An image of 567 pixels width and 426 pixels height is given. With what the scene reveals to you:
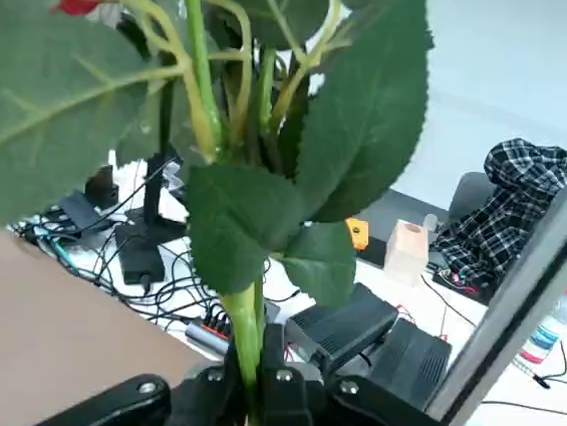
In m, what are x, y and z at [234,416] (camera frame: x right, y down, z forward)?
(-0.014, 0.060, 0.113)

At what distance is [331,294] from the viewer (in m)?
0.12

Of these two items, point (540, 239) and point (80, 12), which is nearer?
point (80, 12)

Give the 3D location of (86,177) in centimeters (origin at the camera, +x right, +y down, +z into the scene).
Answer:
(-4.2, -0.8, 8.3)

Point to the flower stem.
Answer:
[247, 349]

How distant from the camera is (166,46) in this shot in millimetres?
88

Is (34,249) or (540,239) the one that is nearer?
(540,239)

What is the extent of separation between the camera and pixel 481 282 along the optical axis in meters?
1.15

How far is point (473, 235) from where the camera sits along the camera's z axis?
1.67m

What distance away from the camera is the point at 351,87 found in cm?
8.3

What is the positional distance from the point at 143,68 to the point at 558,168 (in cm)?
183.5

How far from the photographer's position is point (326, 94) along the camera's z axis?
0.08 meters

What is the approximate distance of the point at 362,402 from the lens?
0.10m

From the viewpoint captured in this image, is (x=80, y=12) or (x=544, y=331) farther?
(x=544, y=331)

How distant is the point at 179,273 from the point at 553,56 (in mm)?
2881

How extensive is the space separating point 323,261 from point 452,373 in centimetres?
41.4

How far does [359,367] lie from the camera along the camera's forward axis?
741 millimetres

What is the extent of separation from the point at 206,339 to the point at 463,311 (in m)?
0.68
